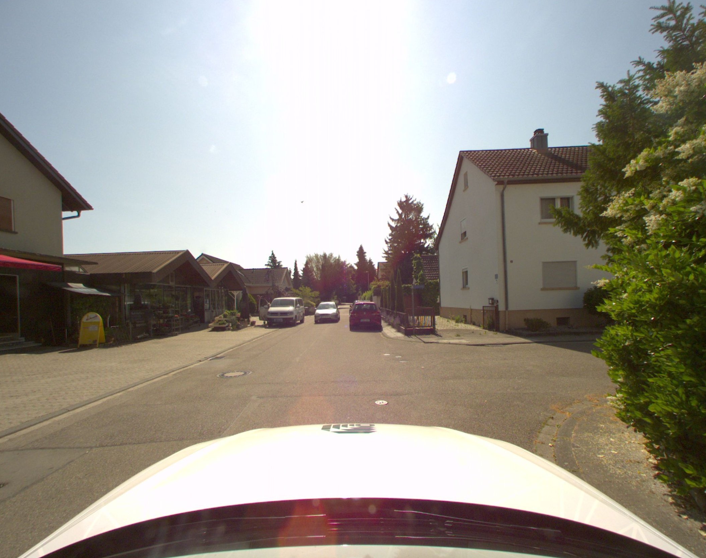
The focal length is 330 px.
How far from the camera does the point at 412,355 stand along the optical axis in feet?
29.0

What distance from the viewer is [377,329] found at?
58.7 feet

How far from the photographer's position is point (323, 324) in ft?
69.5

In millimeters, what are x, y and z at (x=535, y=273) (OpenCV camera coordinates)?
(7826, -193, 14337)

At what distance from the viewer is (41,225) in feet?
44.1

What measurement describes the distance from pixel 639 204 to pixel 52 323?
1881 cm

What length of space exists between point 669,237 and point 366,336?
38.7 ft

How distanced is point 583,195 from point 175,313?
20.9 metres

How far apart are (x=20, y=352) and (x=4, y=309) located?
8.36ft

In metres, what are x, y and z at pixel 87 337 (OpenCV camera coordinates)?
(-10.39, 2.26, 12.29)

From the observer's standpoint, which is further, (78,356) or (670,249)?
(78,356)

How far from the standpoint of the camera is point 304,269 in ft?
197

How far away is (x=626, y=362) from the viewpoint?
2.95 meters

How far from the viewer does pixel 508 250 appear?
1441 centimetres

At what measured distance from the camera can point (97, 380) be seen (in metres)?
7.18

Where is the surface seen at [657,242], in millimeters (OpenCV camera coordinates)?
(2584, -301, 2883)

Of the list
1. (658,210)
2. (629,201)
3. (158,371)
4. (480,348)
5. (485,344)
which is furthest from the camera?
(485,344)

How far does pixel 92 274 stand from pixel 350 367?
1503 centimetres

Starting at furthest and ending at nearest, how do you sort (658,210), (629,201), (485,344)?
(485,344) → (629,201) → (658,210)

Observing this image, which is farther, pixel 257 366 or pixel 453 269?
pixel 453 269

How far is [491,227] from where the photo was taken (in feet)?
49.2

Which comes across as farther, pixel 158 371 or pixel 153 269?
pixel 153 269

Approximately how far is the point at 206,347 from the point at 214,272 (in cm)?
1241
